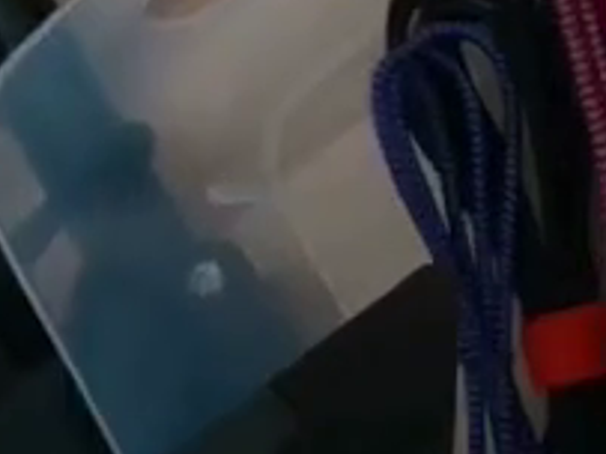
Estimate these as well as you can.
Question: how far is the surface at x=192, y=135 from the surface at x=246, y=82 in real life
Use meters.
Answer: ~0.02 meters

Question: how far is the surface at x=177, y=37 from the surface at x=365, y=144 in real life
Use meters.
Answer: ~0.06 meters

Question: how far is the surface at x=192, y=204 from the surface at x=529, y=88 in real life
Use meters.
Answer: ~0.11 meters

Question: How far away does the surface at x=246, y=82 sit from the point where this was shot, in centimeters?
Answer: About 26 centimeters from the camera.

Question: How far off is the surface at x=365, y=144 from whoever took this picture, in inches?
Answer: Somewhere near 10 inches.

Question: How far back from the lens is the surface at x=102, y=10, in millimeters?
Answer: 287 millimeters from the camera.

